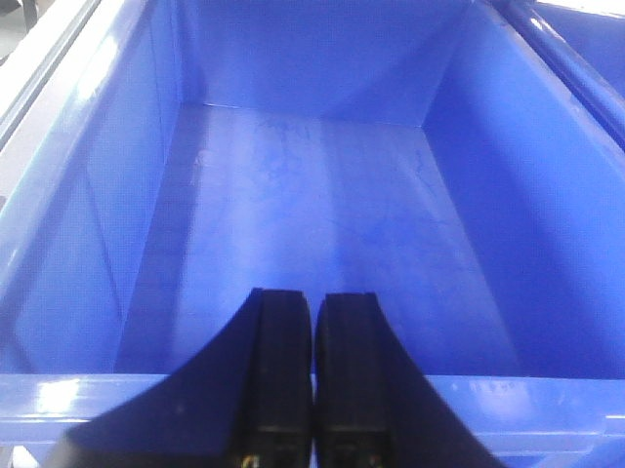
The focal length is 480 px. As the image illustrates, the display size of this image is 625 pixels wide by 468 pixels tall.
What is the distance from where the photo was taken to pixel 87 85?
27.6cm

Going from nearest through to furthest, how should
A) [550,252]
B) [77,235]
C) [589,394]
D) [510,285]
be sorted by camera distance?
1. [589,394]
2. [77,235]
3. [550,252]
4. [510,285]

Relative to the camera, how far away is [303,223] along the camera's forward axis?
46.3cm

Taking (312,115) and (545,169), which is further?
(312,115)

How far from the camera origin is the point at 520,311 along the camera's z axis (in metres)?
0.394

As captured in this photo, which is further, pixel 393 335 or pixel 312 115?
pixel 312 115

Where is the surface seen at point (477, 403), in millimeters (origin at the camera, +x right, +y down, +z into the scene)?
(64, 70, 178)

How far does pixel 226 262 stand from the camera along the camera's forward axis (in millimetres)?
413

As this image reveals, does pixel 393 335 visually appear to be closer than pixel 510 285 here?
Yes

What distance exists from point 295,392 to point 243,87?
0.524 m

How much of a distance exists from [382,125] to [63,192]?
44.7 centimetres

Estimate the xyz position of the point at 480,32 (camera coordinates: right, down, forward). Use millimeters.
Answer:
(181, -182, 493)

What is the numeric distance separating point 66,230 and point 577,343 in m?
0.326

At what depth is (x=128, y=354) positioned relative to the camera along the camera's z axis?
339 mm

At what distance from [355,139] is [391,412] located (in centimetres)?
52.1

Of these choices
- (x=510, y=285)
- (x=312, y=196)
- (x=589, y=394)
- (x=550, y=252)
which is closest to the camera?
(x=589, y=394)

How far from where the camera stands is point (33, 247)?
204mm

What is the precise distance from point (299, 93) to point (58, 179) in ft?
1.283

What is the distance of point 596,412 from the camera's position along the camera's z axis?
0.604 ft

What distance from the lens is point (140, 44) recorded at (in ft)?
1.211

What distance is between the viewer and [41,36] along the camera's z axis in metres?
0.319

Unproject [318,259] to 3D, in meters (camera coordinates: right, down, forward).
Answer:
(0.015, 0.043, 0.433)

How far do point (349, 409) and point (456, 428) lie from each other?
16mm
